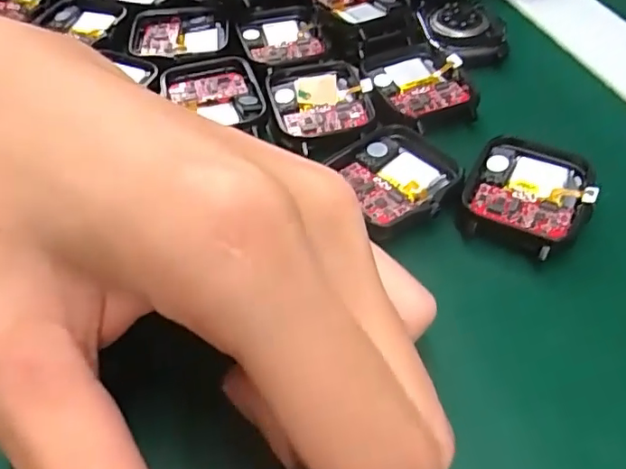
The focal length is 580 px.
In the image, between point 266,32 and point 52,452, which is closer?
point 52,452

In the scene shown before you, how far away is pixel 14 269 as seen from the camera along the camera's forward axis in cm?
10.8

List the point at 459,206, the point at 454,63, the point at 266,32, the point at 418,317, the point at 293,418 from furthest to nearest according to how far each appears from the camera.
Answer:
the point at 266,32 → the point at 454,63 → the point at 459,206 → the point at 418,317 → the point at 293,418

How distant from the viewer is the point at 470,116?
0.218m

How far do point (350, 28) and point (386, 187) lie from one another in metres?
0.084

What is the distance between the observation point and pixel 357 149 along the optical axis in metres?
0.201

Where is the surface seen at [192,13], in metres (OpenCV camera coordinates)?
(-0.053, -0.099, 0.257)

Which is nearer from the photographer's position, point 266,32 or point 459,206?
point 459,206

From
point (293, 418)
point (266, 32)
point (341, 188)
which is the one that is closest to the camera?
point (293, 418)

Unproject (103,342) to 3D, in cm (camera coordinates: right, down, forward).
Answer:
(-4.3, 2.2, 11.8)

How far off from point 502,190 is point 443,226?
0.082 ft

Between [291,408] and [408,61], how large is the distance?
0.183 meters

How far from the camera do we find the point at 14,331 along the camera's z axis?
0.346 feet

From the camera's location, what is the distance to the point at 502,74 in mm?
247

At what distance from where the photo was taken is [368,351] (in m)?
0.091

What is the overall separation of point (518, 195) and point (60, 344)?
14.4cm

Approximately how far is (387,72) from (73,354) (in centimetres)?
16.7

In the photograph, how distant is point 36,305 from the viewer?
0.353ft

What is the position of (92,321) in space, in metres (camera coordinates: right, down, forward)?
(-0.043, 0.017, 0.112)

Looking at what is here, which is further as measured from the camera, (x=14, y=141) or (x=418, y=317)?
(x=418, y=317)

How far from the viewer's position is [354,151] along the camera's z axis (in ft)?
0.660

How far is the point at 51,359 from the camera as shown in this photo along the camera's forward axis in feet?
0.347
